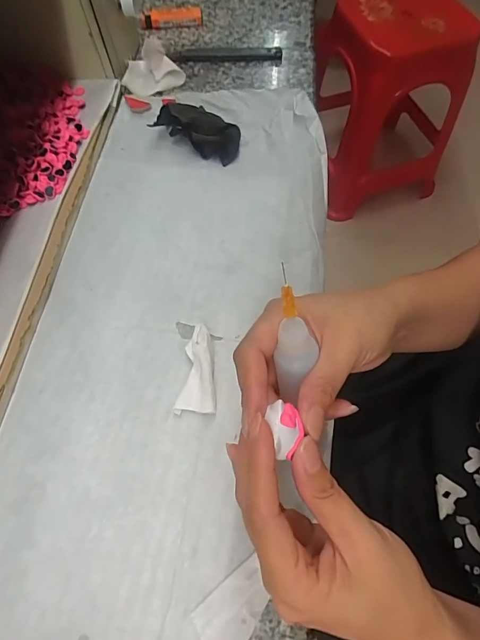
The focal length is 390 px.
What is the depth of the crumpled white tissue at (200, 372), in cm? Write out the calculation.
Edge pixels: (198, 324), (201, 414)
Physical size ≈ 6.8 cm
Apparent size = √((201 − 198)² + (414 − 324)²) = 90 px
Depth = focal length × physical size / apparent size = 390 × 6.8 / 90 = 29.5 cm
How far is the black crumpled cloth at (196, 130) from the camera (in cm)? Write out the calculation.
Edge pixels: (160, 108), (239, 151)
Physical size ≈ 9.2 cm
Apparent size = √((239 − 160)² + (151 − 108)²) = 90 px
Depth = focal length × physical size / apparent size = 390 × 9.2 / 90 = 39.9 cm
